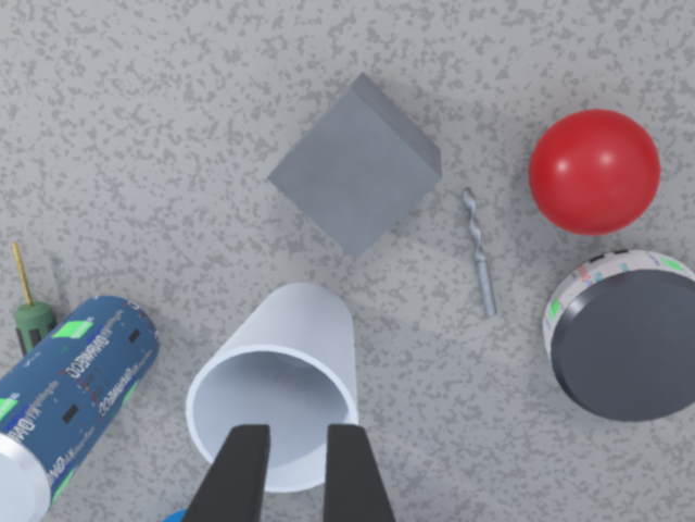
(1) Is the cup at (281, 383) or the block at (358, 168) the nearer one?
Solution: the block
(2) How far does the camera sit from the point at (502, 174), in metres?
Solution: 0.350m
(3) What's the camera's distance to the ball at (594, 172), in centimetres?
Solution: 29.0cm
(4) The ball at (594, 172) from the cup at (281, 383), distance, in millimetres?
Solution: 198mm
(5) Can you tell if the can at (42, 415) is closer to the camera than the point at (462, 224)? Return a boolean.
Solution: true
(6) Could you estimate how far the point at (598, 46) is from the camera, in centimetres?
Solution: 32.3cm
